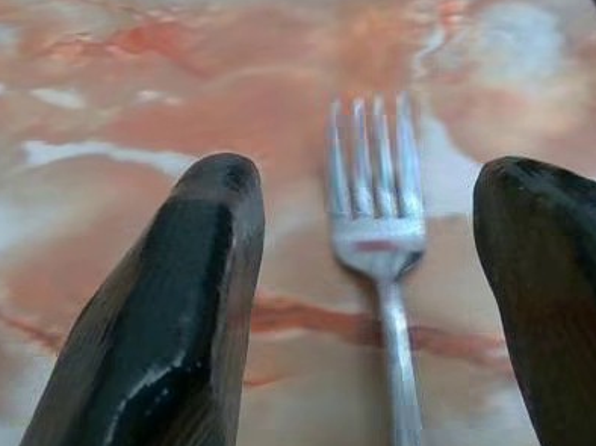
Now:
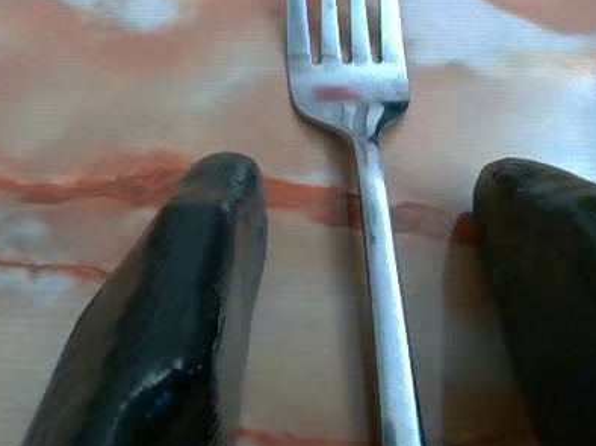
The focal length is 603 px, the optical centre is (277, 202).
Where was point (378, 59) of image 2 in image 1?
[400, 214]
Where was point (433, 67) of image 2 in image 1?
[442, 218]
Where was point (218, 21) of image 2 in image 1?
[273, 183]
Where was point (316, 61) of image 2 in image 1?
[352, 218]
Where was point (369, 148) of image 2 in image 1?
[388, 283]
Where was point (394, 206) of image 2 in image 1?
[407, 327]
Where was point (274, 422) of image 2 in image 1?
out of view
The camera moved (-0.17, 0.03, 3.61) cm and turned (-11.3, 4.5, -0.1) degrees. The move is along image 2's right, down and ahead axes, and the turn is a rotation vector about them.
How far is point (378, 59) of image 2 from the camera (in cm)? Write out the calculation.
Match in image 1: (400, 214)
Lens distortion: small
Without the rotation = (400, 214) rotated by (11.3, -4.5, 0.1) degrees = (353, 95)
Parallax in y = 95 - 59 = 36 px
Pixels from centre = 95 - 202 = -107 px
Depth = (focal length * move down - pixels from centre * move ahead) / parallax = (603 * 0.03 - (-107) * 3.61) / 36 = (18.09 - (-386.27)) / 36 = 404.36 / 36 = 11.2 cm
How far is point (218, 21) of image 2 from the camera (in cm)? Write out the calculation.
Match in image 1: (273, 183)
Lens distortion: small
Without the rotation = (273, 183) rotated by (11.3, -4.5, 0.1) degrees = (225, 61)
Parallax in y = 61 - 21 = 40 px
Pixels from centre = 61 - 202 = -141 px
Depth = (focal length * move down - pixels from centre * move ahead) / parallax = (603 * 0.03 - (-141) * 3.61) / 40 = (18.09 - (-509.01)) / 40 = 527.1 / 40 = 13.2 cm
